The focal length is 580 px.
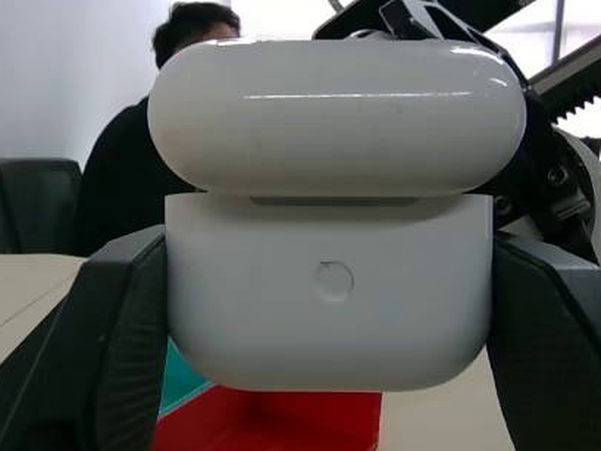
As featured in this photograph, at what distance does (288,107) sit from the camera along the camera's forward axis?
7.7cm

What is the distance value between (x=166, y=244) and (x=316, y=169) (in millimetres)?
29

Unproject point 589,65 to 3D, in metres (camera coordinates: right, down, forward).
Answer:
(0.085, -0.047, 0.170)

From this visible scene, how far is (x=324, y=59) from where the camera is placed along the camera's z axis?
0.079 meters

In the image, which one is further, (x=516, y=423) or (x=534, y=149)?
(x=534, y=149)

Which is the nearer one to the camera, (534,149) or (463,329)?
(463,329)

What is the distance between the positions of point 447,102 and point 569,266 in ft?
0.087

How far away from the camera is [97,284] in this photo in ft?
0.243

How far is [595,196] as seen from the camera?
0.594 feet

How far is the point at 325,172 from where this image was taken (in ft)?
0.263

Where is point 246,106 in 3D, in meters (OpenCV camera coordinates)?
(-0.007, -0.016, 0.077)

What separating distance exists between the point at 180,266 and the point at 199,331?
0.41 inches

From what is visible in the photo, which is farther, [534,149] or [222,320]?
[534,149]

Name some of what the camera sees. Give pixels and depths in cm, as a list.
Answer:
- white case (332, 229): 8.7 cm

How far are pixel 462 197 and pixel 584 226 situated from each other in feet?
0.337

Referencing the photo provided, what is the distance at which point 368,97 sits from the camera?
3.03 inches

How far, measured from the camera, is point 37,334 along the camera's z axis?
0.069 metres

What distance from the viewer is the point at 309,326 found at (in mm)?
87
